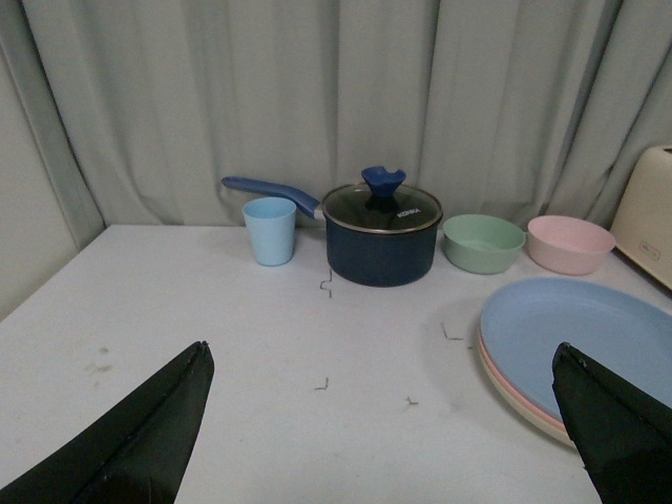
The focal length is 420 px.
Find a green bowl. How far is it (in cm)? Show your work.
Location: (481, 256)
Endpoints: (444, 244), (523, 244)
Apparent size = 523 - 444 = 79 px
Actual size ≈ 11.0 cm
Depth = focal length * actual size / apparent size = 420 * 11.0 / 79 = 58.5 cm
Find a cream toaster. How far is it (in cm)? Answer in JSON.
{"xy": [643, 221], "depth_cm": 60.0}
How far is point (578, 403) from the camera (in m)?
0.09
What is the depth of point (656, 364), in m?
0.44
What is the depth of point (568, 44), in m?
0.54
